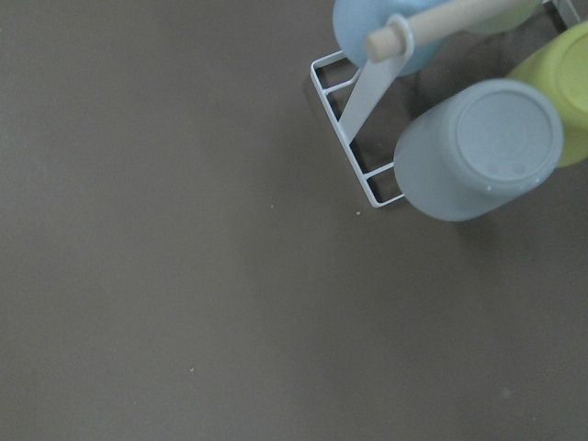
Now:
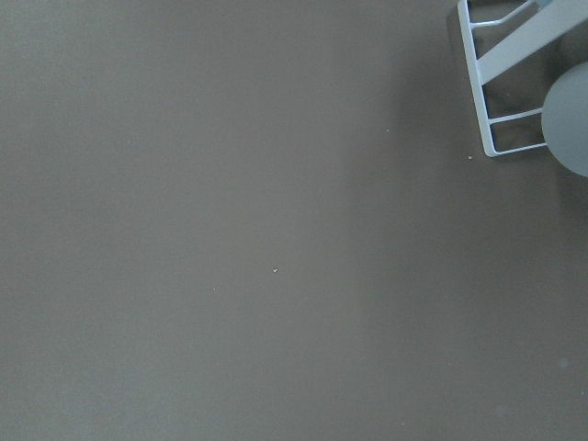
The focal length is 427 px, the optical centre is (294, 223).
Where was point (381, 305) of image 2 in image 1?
[307, 380]
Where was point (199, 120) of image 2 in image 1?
[87, 241]
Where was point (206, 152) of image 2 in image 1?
[99, 269]
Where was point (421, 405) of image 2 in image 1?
out of view
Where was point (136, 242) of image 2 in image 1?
[48, 375]
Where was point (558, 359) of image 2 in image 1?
[498, 391]
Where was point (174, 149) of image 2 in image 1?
[67, 274]
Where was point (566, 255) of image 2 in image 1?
[478, 285]
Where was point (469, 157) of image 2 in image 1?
[358, 212]
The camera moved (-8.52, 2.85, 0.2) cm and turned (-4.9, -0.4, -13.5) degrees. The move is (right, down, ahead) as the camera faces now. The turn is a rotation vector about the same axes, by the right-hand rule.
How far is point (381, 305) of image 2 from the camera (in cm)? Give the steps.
Same point in image 1: (307, 380)
Lens distortion: small
Corrected for the turn = (307, 380) rotated by (4.9, 0.4, 13.5) degrees = (278, 339)
Shift in x = 278 − 381 = -103 px
Pixels from centre = 278 − 294 = -16 px
Depth = (focal length × move right − pixels from centre × move ahead) / shift = (427 × (-8.52) − (-16) × 0.2) / (-103) = (-3638.04 − (-3.2)) / (-103) = -3634.84 / (-103) = 35.3 cm
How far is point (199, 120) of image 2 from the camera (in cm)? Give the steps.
Same point in image 1: (87, 241)
Lens distortion: small
Corrected for the turn = (87, 241) rotated by (4.9, 0.4, 13.5) degrees = (95, 156)
Shift in x = 95 − 199 = -104 px
Pixels from centre = 95 − 294 = -199 px
Depth = (focal length × move right − pixels from centre × move ahead) / shift = (427 × (-8.52) − (-199) × 0.2) / (-104) = (-3638.04 − (-39.8)) / (-104) = -3598.24 / (-104) = 34.6 cm
